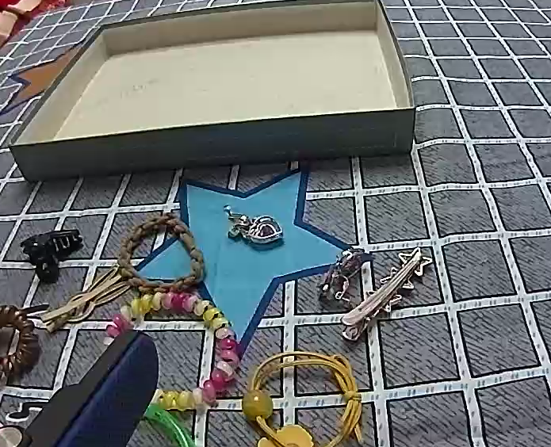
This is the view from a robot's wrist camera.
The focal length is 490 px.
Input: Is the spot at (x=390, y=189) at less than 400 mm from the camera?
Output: Yes
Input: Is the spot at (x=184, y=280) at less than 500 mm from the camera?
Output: Yes
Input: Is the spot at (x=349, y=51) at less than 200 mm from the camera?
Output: No
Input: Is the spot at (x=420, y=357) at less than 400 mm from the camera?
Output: Yes
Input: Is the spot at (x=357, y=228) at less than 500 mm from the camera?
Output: Yes
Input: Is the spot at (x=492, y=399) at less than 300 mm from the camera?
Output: Yes
